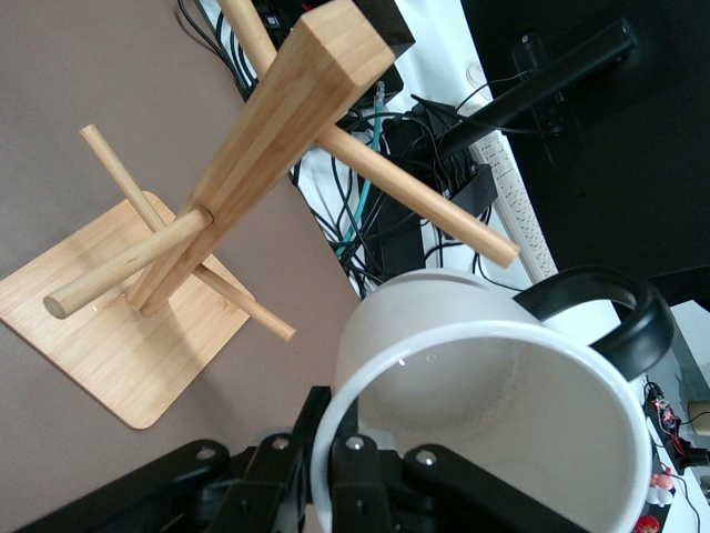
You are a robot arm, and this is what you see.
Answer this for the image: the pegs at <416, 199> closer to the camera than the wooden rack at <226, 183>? Yep.
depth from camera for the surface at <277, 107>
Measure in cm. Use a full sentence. The surface at <277, 107> appears at a camera distance of 14.0 cm.
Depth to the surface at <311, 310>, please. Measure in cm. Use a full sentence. The surface at <311, 310> sits 51.1 cm from the camera.
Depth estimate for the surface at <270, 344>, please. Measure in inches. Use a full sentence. The distance between the lens and the surface at <270, 344> is 18.3 in.
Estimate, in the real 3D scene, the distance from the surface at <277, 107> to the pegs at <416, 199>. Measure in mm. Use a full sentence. The distance from the surface at <277, 107> to the pegs at <416, 199> is 55 mm.
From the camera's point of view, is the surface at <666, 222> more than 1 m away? Nope.
